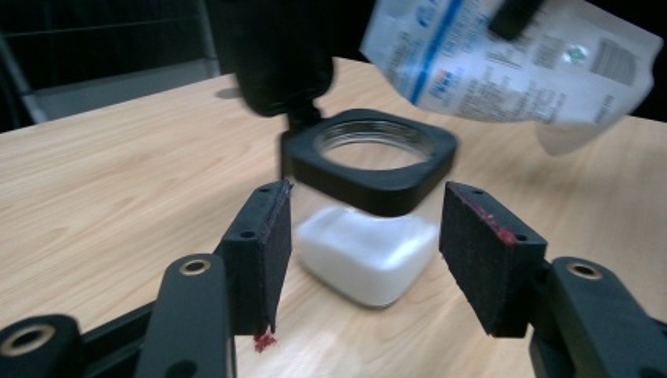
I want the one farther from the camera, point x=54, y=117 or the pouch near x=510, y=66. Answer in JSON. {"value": "point x=54, y=117"}
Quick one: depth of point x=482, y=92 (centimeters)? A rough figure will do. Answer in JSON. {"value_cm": 25}
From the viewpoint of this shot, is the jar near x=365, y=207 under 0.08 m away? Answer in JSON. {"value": false}
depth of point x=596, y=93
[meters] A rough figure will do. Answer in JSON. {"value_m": 0.24}
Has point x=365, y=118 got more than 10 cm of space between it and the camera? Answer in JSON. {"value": true}
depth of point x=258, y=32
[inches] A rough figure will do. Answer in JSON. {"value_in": 6}
